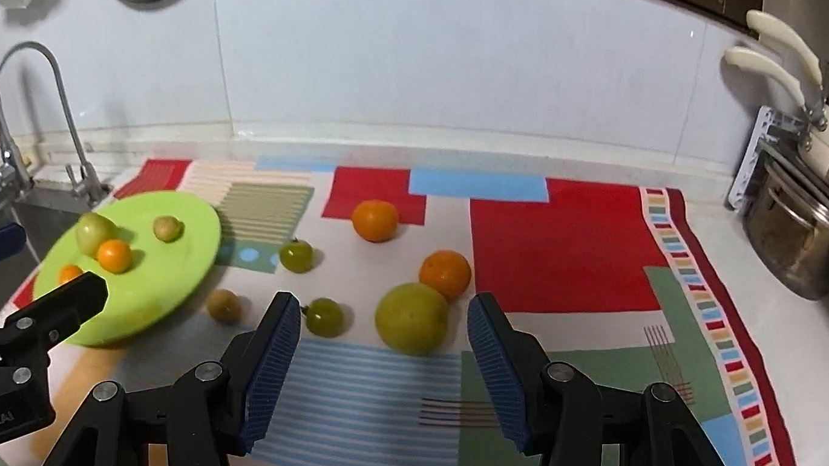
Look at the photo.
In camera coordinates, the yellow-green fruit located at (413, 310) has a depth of 22 cm.
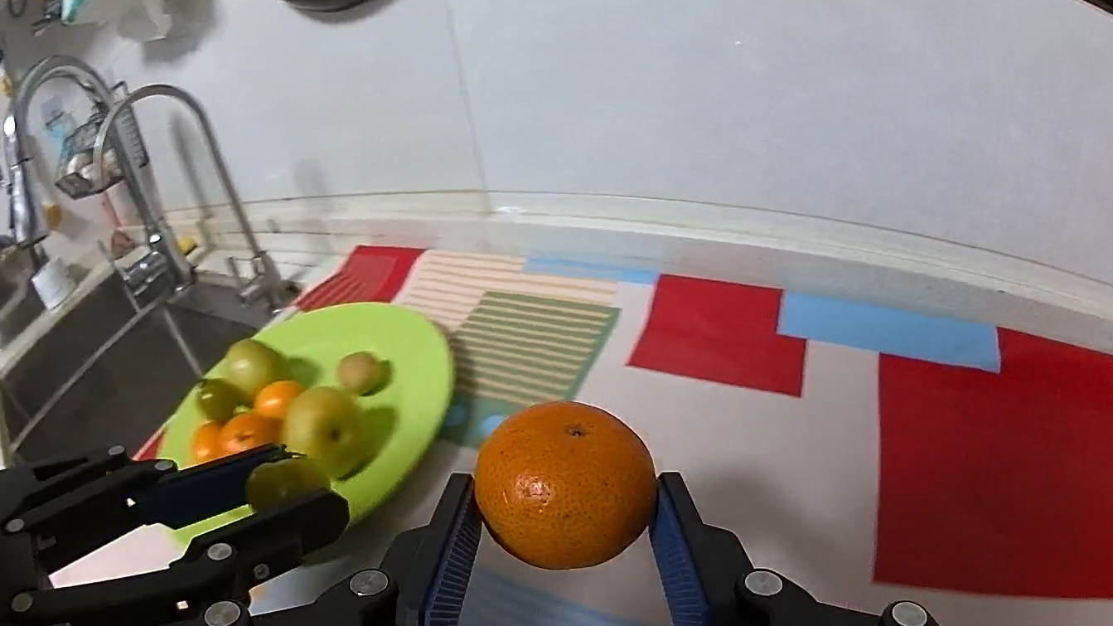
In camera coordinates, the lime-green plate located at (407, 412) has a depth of 28 cm.
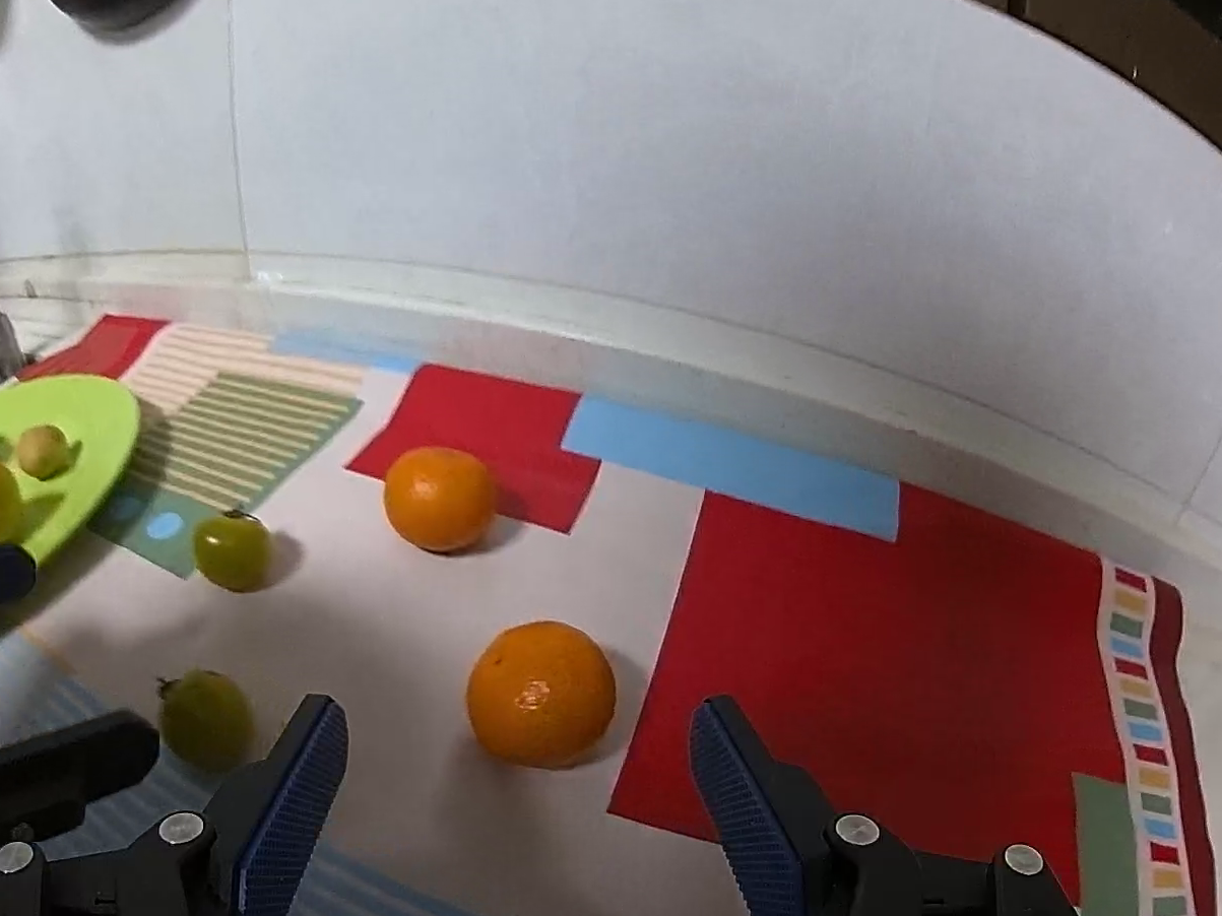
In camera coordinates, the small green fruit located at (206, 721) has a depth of 15 cm.
